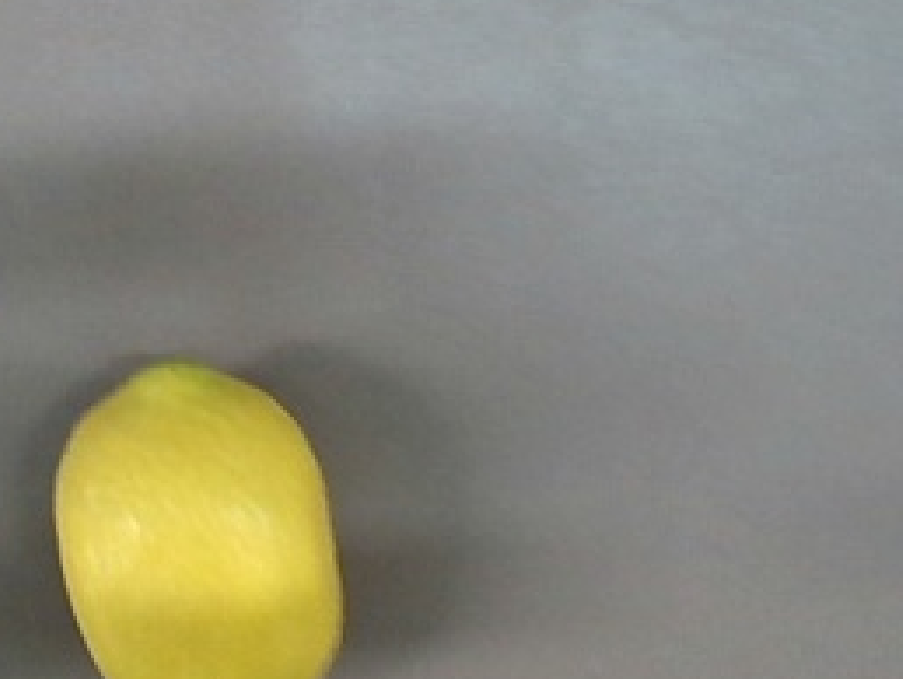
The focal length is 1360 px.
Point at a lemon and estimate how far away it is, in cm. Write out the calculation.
Position in the image: (201, 547)
Edges: (61, 577), (334, 531)
Apparent span = √((334 - 61)² + (577 - 531)²) = 277 px
Real span ≈ 5.9 cm
Distance from the camera = focal length · real span / apparent span = 1360 · 5.9 / 277 = 29.0 cm
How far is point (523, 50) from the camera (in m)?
0.306
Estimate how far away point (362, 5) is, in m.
0.305
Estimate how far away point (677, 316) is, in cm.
32.0
